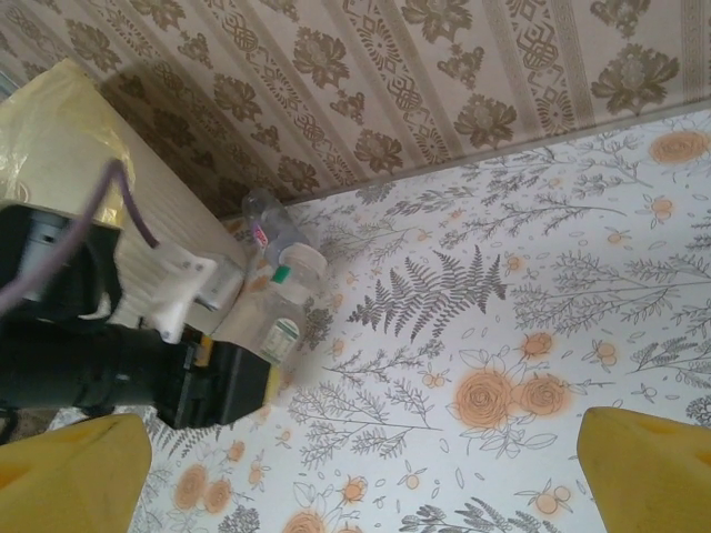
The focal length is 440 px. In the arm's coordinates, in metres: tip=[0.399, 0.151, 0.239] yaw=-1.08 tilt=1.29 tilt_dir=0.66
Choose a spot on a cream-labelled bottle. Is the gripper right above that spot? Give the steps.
Cream-labelled bottle: at (264, 322)
Where the gripper would land: below the picture
Gap right in the picture ≈ -0.194 m
Gap up in the picture ≈ 0.215 m
Picture right, in the arm's axes = (cos(yaw), sin(yaw)) = (cos(-1.08), sin(-1.08)) = (0.471, -0.882)
Picture up, in the arm's axes = (-sin(yaw), cos(yaw)) = (0.882, 0.471)
Move = gap right × picture right + gap up × picture up = -0.194 × (0.471, -0.882) + 0.215 × (0.882, 0.471) = (0.098, 0.272) m
Target = tip + move = (0.399, 0.151) + (0.098, 0.272) = (0.497, 0.423) m
Distance to move = √(0.098² + 0.272²) = 0.289 m
Lined up (within 0.02 m)? 0.289 ≥ 0.02, so no
